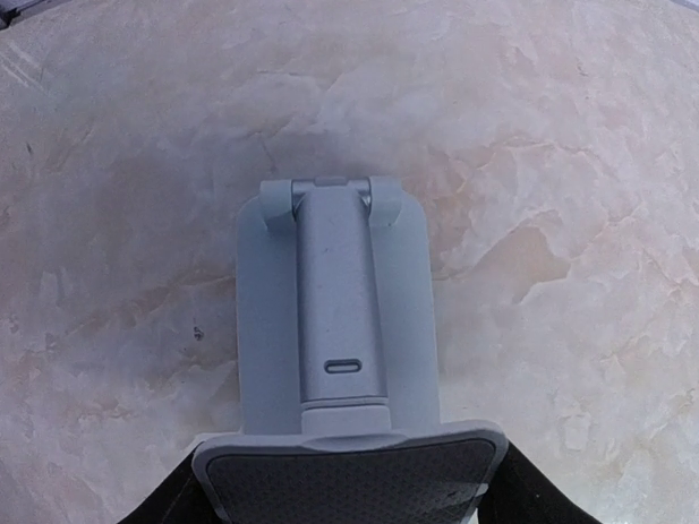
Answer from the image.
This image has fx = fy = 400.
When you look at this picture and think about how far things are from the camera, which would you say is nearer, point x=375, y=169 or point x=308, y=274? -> point x=308, y=274
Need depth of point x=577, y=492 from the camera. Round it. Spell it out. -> five inches
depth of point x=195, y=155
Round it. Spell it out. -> six inches
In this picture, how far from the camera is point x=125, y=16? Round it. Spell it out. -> seven inches
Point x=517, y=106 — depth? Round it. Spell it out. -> seven inches
